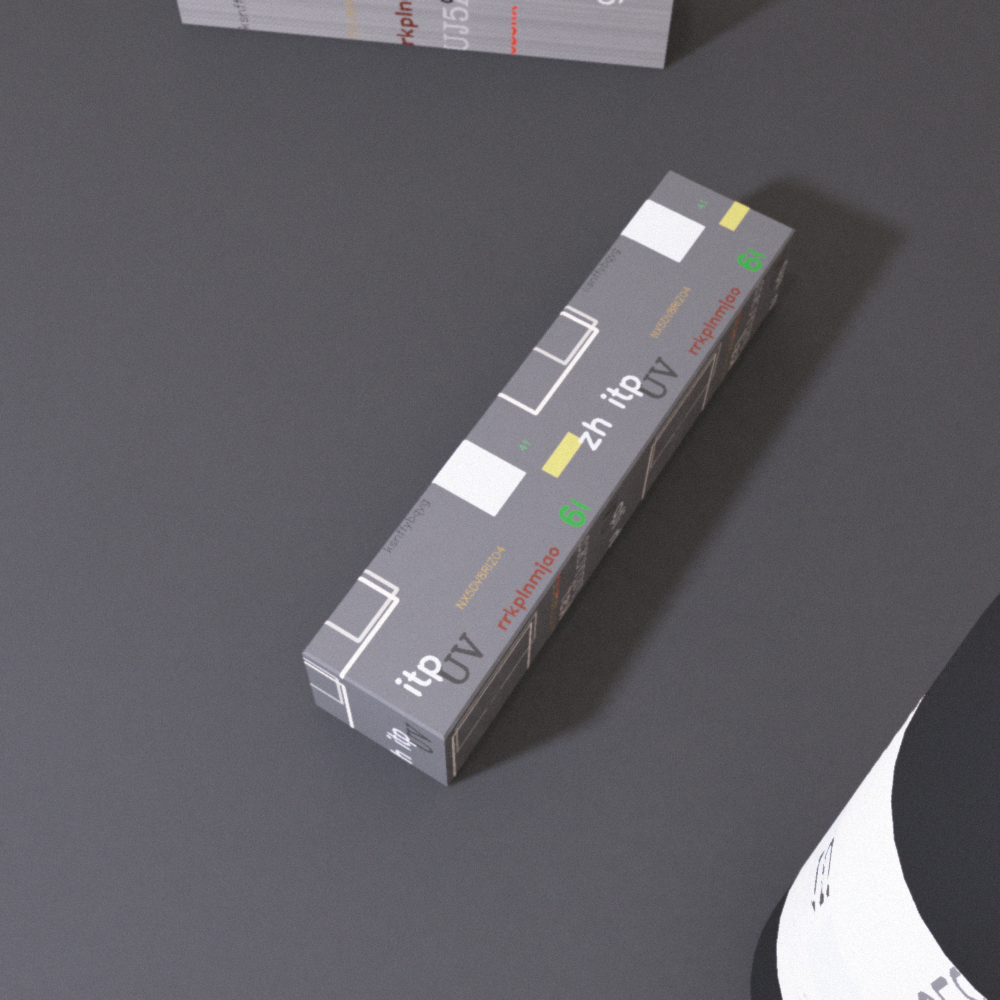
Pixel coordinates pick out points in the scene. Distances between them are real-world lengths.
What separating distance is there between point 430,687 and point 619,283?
14.0cm

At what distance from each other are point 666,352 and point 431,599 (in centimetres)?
10.4

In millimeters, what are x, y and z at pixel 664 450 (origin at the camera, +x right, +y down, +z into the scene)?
(49, -15, 441)

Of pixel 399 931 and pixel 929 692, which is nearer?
pixel 929 692

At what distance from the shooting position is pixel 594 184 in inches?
20.06

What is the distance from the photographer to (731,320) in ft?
1.43

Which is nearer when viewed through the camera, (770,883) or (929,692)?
(929,692)

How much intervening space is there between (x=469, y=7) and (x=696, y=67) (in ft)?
0.28

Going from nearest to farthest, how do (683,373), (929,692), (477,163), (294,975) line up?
1. (929,692)
2. (294,975)
3. (683,373)
4. (477,163)

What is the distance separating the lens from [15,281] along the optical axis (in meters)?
0.49

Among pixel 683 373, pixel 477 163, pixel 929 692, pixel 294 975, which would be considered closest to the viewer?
pixel 929 692

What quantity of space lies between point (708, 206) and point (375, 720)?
0.19m

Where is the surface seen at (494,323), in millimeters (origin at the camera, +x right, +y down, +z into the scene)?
(-2, -57, 480)

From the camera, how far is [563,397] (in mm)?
421

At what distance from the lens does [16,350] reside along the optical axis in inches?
18.64

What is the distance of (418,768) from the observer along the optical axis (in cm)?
40.6

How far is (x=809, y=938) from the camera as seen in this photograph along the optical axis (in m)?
0.31

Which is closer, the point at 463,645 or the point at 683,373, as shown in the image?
the point at 463,645

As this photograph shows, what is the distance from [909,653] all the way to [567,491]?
0.11 meters

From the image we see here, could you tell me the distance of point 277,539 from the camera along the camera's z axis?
44.1 centimetres

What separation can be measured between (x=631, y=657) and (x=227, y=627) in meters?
0.12

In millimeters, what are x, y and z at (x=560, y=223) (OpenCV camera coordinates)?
(21, -94, 501)

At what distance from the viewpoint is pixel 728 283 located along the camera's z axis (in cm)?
44.2
